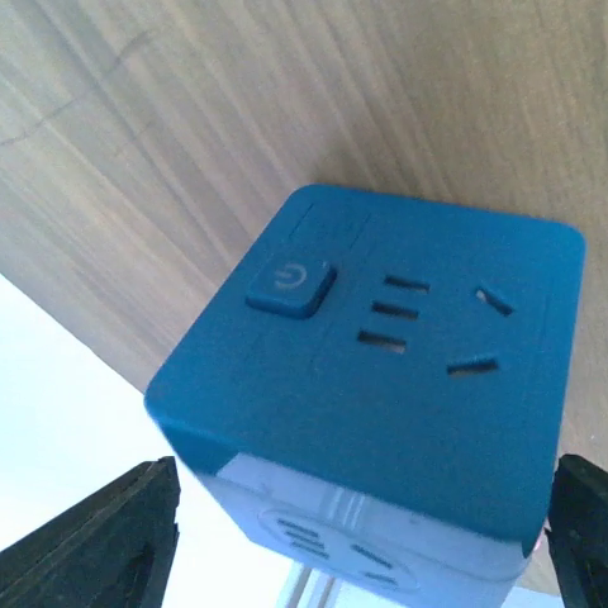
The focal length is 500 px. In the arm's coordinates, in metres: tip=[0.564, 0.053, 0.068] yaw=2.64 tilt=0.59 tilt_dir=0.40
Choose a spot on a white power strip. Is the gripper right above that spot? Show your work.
White power strip: at (423, 563)
Going straight down, the gripper lands at: (361, 487)
Offset right in the image ≈ 0.015 m
Offset up in the image ≈ 0.017 m, ignoring height (the point only appears below the landing spot because of the viewpoint)
Image right, in the arm's axes = (cos(yaw), sin(yaw)) = (cos(2.64), sin(2.64)) = (-0.877, 0.481)
Image up, in the arm's axes = (-sin(yaw), cos(yaw)) = (-0.481, -0.877)
Move = offset right × image right + offset up × image up = 0.015 × (-0.877, 0.481) + 0.017 × (-0.481, -0.877) = (-0.021, -0.008) m
Goal = tip + move = (0.564, 0.053) + (-0.021, -0.008) = (0.543, 0.045) m
Length of the move = √((-0.021)² + (-0.008)²) = 0.022 m
Lined up (within 0.02 m)? 0.022 ≥ 0.02, so no
